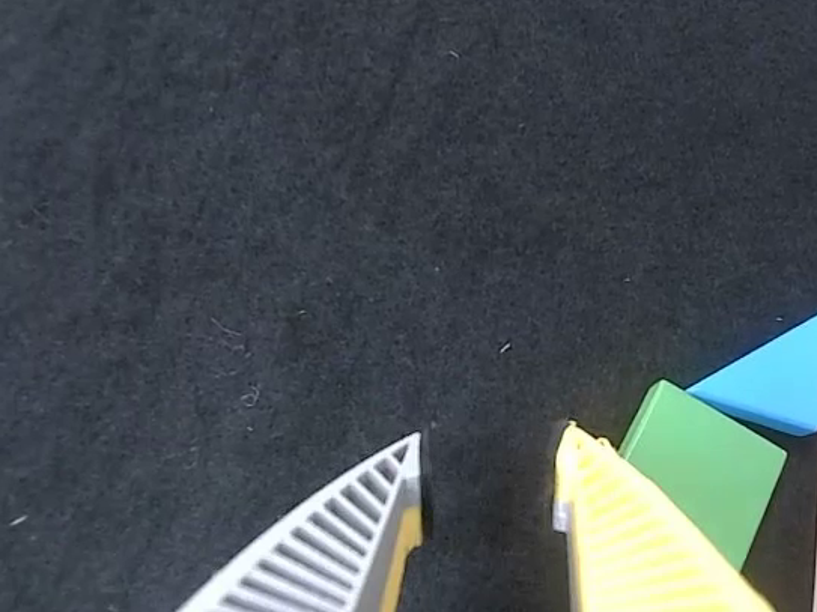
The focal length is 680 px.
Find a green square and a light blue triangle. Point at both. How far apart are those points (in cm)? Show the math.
Green square: pixel (709, 466), depth ≈ 15.9 cm
Light blue triangle: pixel (769, 382), depth ≈ 17.2 cm
Offset across the image ≈ 2.7 cm
Depth offset = 17.2 - 15.9 = 1.3 cm
Distance = √(offset across the image² + depth offset²) = √(2.7² + 1.3²) = 3.0 cm
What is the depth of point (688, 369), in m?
0.177
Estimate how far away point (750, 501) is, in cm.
15.7
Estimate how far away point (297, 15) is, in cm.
19.8
